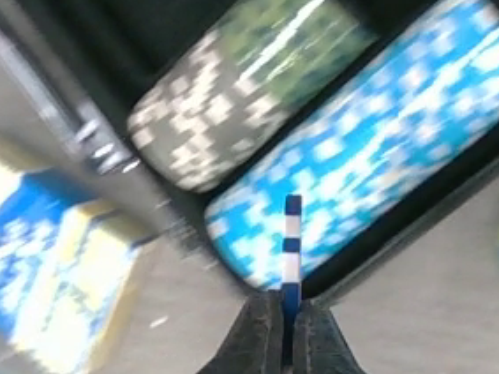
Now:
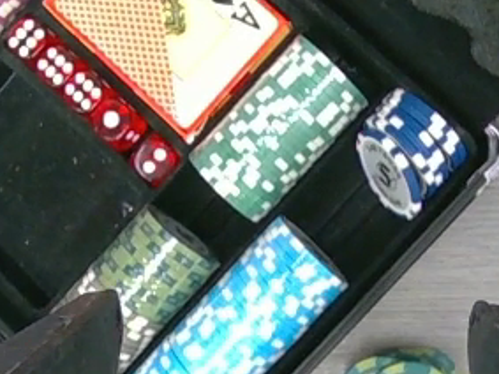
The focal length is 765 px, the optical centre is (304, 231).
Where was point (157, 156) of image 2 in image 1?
out of view
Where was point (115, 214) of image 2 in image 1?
out of view
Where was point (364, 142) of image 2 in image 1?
out of view
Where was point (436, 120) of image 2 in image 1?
out of view
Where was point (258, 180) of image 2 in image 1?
out of view
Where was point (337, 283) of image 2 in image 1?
out of view
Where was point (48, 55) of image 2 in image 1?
out of view
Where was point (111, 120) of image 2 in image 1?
out of view
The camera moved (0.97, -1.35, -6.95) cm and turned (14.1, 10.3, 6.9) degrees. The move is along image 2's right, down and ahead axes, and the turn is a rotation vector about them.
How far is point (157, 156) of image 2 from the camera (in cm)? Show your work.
Match in image 1: out of view, so can't triangulate
Depth by eye ≈ 32.4 cm
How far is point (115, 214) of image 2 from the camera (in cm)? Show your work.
Match in image 1: out of view, so can't triangulate
Depth by eye ≈ 34.6 cm
